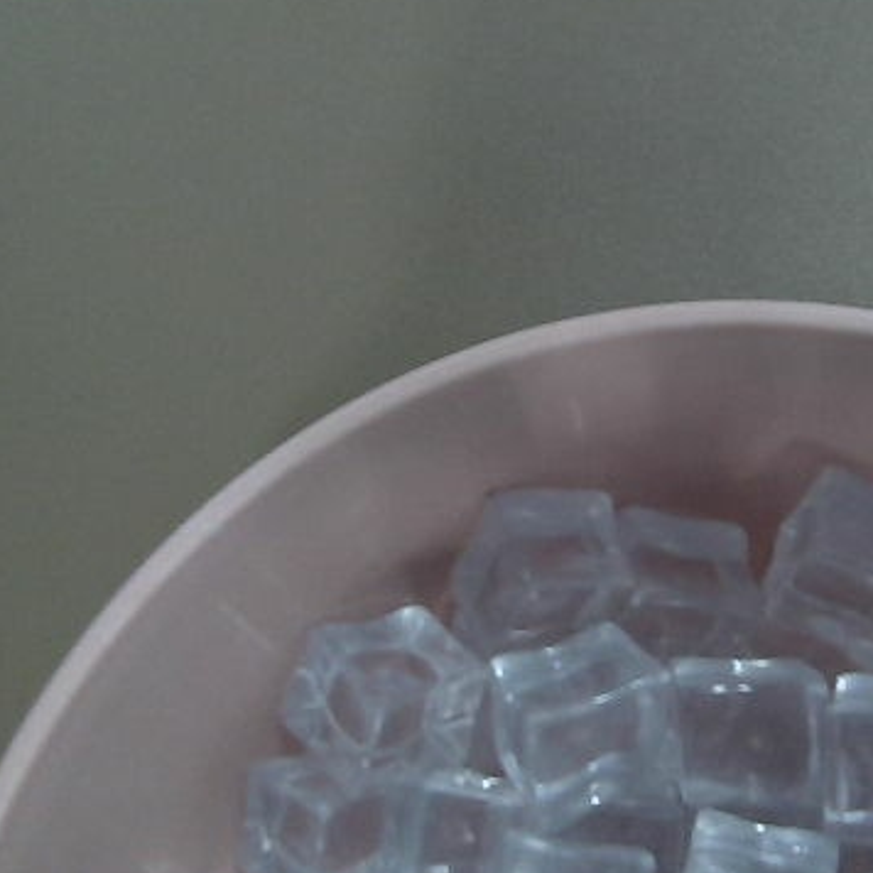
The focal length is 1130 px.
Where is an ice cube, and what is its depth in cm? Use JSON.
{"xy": [751, 717], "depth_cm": 17.7}
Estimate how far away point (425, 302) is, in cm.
26.3
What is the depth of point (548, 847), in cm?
17.1
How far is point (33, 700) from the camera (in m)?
0.246
